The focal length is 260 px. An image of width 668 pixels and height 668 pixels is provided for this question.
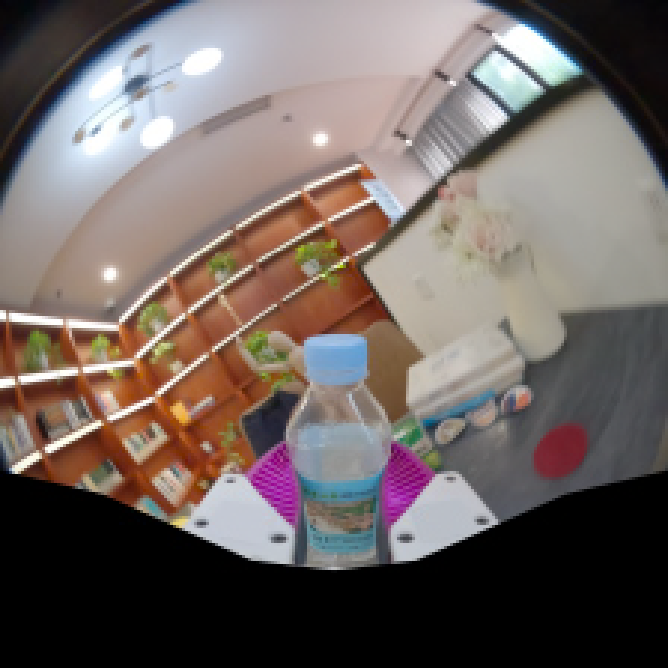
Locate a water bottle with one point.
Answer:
[341,448]

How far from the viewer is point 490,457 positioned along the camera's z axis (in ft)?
0.934

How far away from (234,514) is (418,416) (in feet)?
1.421

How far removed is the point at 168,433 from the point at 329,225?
2.683 metres

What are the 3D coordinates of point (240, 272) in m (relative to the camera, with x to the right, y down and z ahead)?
(-0.878, -0.548, 2.243)

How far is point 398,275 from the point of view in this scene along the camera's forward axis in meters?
1.040

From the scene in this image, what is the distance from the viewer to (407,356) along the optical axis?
3.559ft

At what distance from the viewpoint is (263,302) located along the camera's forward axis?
2.344 meters

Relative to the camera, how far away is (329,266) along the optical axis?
2.340 meters

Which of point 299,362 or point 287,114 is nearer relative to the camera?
point 299,362

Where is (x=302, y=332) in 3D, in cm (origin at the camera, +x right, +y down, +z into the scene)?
(-30.5, -0.1, 239.8)

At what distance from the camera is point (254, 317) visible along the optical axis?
7.530 feet

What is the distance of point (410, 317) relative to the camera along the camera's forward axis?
3.831 ft

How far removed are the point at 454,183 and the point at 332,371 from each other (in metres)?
0.465

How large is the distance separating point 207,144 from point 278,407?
1.627m

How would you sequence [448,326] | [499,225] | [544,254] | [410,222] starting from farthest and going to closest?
[448,326], [410,222], [544,254], [499,225]

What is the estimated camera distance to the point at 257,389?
2.313 metres

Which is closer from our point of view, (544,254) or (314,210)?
(544,254)

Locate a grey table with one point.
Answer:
(568,359)
